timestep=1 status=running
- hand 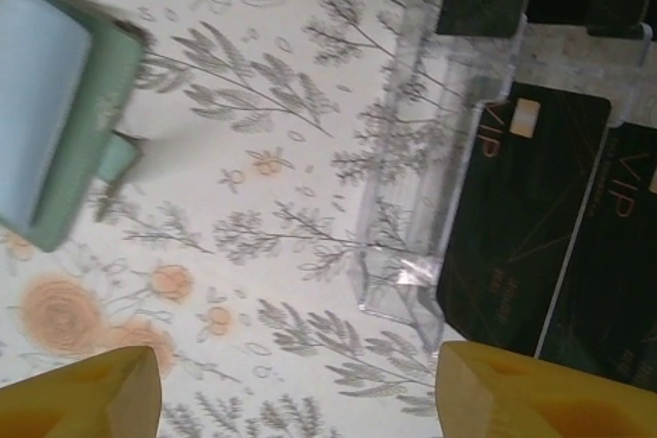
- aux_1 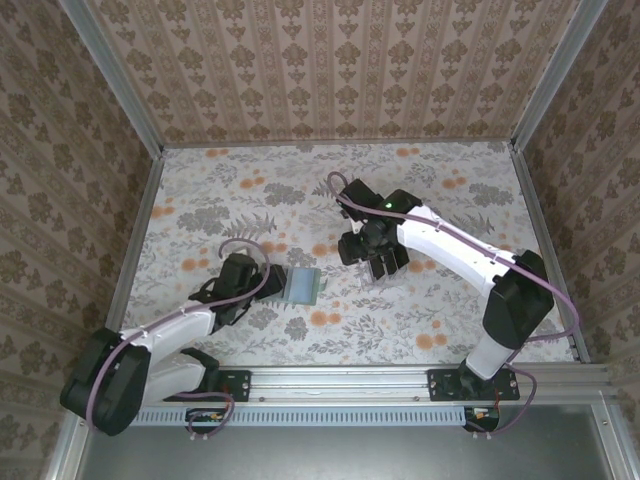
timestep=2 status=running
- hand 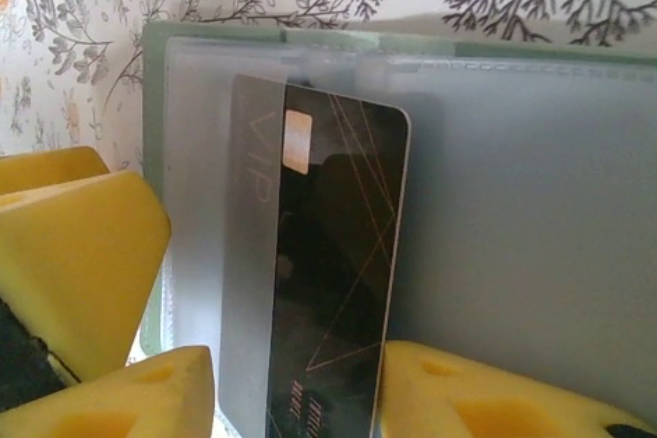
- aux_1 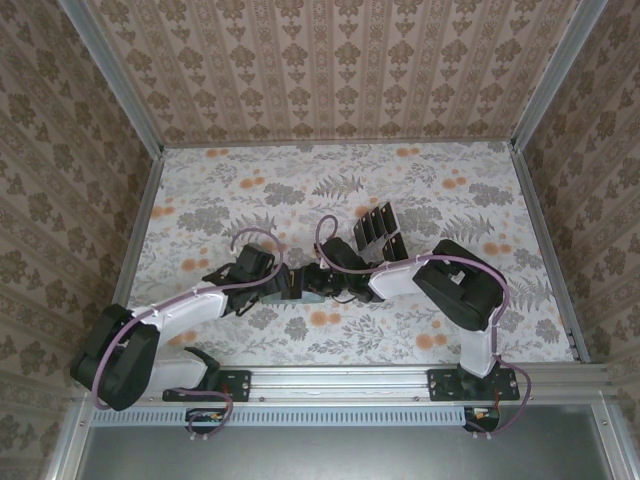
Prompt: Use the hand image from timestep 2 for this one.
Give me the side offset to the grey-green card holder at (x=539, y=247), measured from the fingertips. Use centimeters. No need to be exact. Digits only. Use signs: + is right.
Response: 3

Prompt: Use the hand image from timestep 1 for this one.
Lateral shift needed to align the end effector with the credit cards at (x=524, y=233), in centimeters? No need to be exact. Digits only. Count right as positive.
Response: 7

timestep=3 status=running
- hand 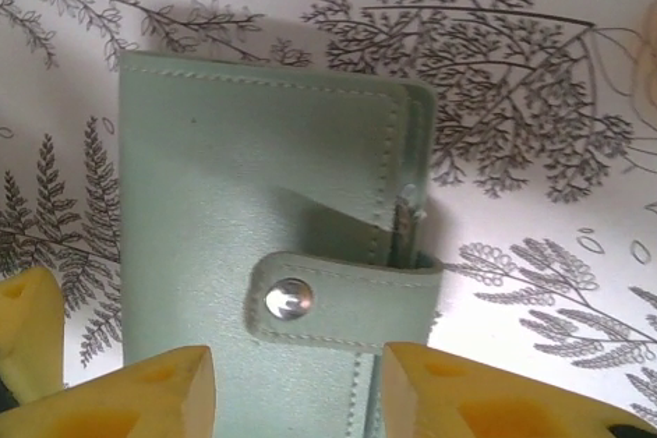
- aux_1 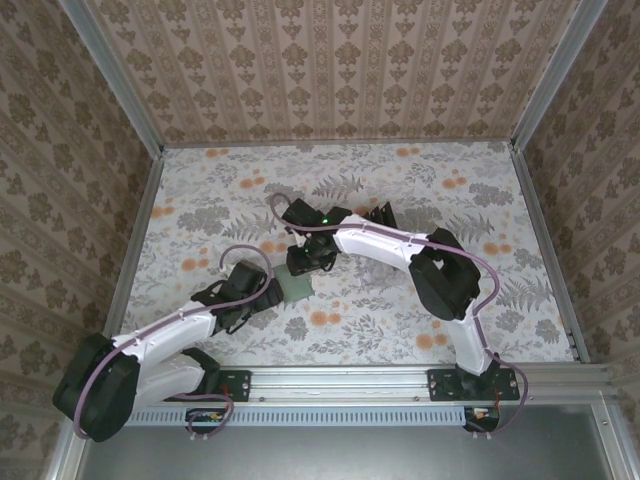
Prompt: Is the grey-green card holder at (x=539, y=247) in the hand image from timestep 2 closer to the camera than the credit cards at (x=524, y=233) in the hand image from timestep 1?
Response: yes

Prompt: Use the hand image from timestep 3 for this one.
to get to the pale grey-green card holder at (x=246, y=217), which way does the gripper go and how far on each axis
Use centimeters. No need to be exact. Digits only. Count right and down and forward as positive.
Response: [-1, -1, 4]

